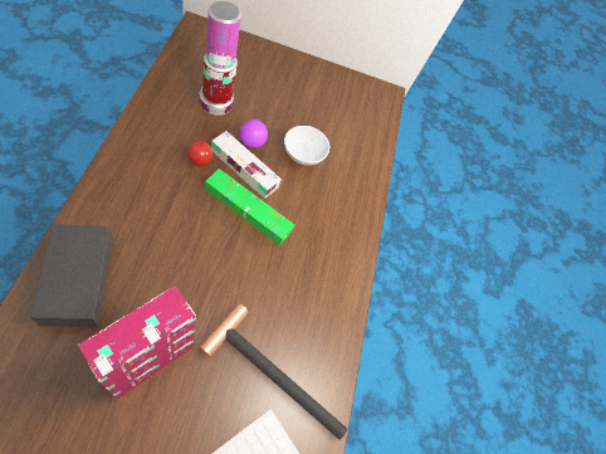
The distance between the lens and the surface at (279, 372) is 801 mm.
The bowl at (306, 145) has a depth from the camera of 1093 mm.
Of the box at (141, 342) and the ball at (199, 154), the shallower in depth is the box.
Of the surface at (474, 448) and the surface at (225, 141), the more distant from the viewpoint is the surface at (474, 448).
